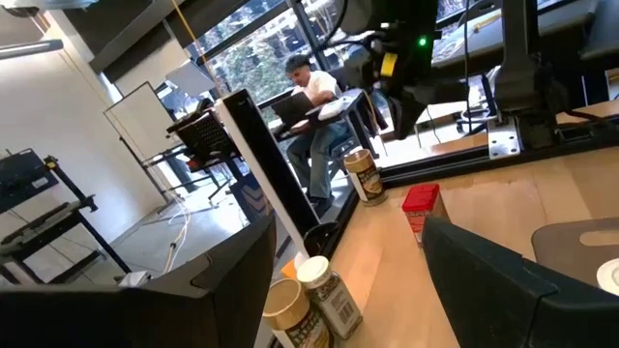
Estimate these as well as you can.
What's the real length of the white-lidded jar near 321,280, longest dimension?
0.114 metres
What's the real length of the tan-brown-lidded jar near 360,164, longest dimension?
0.118 metres
Any idea how wide the tan-brown-lidded jar near 360,164 is?
0.056 metres
Tell me how wide the white-lidded jar near 321,280 is.
0.044 metres
how far between the red lid near 422,194 and the white-lidded jar near 321,280
0.209 metres
Give your best guess for how wide the red lid near 422,194 is.
0.044 metres
